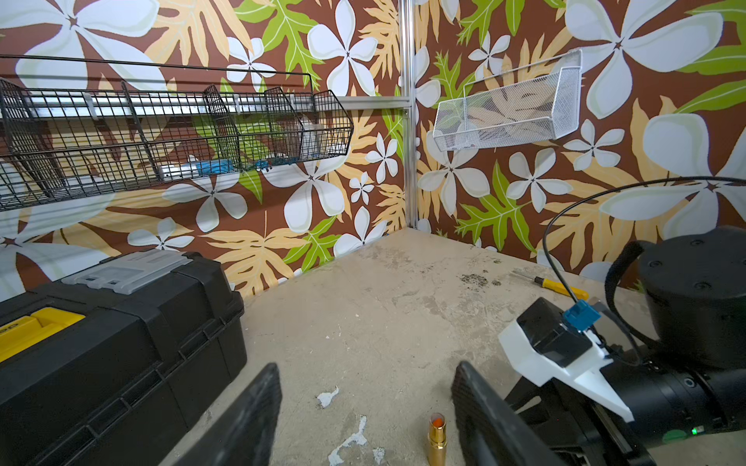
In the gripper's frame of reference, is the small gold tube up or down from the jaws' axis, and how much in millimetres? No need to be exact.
201mm down.
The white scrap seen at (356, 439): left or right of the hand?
Confirmed: left.
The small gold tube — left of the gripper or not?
no
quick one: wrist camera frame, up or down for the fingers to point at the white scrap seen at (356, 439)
Needs to go down.
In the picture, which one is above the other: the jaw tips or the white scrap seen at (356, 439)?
In the picture, the jaw tips are above the white scrap seen at (356, 439).
